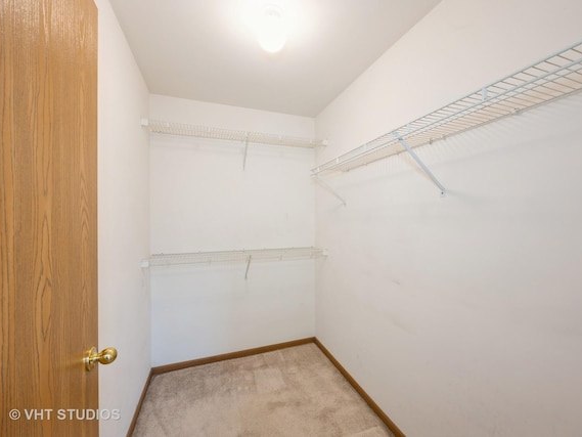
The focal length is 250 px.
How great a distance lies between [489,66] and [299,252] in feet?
6.84

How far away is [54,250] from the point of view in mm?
636

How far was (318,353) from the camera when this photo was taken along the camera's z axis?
258 cm

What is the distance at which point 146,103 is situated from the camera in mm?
2209

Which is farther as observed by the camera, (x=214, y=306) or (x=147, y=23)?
(x=214, y=306)

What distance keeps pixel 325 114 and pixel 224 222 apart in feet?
4.99

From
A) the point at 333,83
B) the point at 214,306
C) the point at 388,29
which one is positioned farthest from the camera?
the point at 214,306

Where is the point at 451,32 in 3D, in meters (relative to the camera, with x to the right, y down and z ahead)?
(0.81, -0.94, 1.21)

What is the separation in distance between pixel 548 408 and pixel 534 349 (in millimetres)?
201

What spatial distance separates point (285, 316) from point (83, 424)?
207cm

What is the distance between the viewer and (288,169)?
2.71 metres

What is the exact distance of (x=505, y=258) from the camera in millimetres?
995

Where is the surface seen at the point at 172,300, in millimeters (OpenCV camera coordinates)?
(-1098, 764, 2363)

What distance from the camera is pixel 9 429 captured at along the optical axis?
46 centimetres

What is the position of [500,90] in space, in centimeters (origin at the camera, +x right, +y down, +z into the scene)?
(89, -54, 100)

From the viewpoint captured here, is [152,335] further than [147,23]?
Yes

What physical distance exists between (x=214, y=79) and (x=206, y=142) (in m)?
0.59

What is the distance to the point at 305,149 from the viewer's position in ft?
9.09

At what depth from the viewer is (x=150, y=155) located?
230 cm

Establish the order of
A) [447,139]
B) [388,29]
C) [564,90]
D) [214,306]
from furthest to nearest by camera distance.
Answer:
[214,306], [388,29], [447,139], [564,90]

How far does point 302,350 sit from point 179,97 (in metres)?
2.80

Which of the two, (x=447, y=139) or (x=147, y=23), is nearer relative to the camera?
(x=447, y=139)

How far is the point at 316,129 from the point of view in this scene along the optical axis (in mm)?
2773
